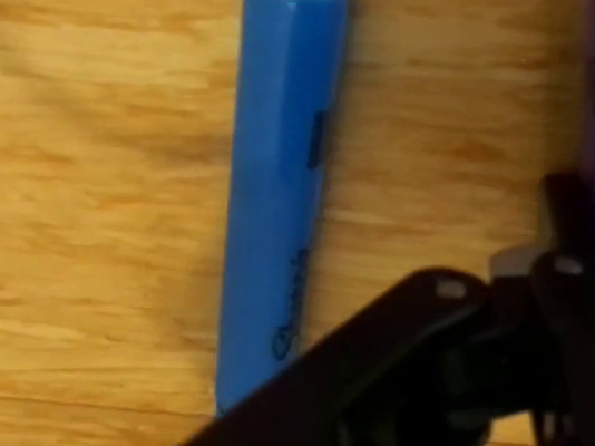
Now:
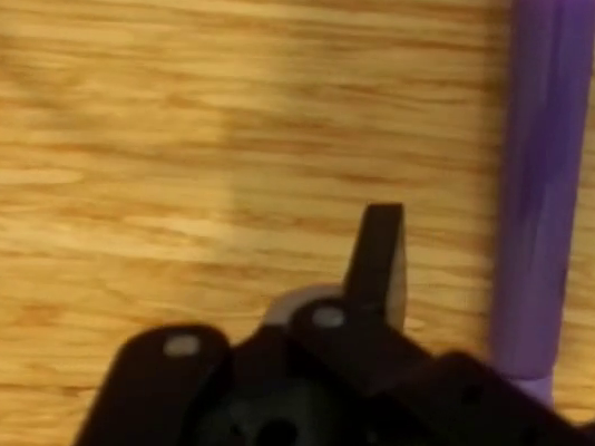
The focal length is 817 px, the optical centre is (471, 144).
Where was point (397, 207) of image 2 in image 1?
on the gripper
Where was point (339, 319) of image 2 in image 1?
on the gripper
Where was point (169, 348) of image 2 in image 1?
on the gripper
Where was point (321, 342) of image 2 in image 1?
on the gripper
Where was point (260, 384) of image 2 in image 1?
on the gripper
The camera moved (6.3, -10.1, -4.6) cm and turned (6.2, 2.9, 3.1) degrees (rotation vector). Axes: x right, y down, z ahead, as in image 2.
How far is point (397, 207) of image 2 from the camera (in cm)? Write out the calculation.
Same point in image 1: it moves with the camera, so can't triangulate
Estimated depth ≈ 15.3 cm
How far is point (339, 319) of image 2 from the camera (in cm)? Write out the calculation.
Same point in image 1: it moves with the camera, so can't triangulate
Estimated depth ≈ 11.5 cm
